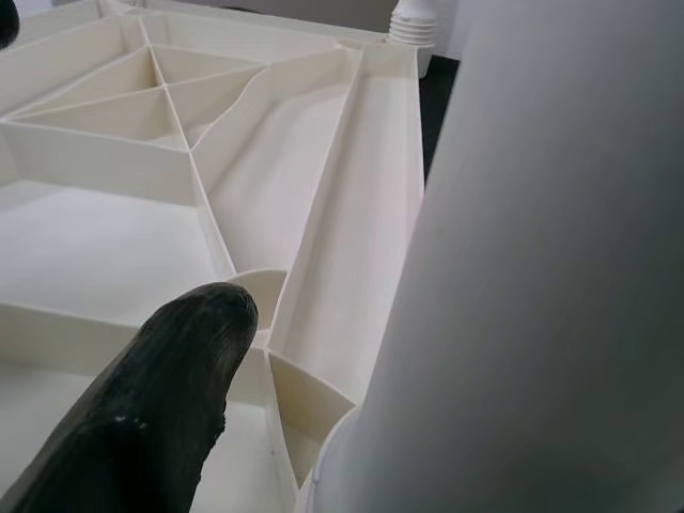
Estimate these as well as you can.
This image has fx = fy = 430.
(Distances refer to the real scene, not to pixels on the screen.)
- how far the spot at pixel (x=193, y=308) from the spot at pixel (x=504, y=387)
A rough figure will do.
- 2 inches
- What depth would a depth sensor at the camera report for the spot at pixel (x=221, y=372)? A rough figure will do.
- 3 inches
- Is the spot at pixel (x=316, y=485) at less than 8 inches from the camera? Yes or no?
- yes
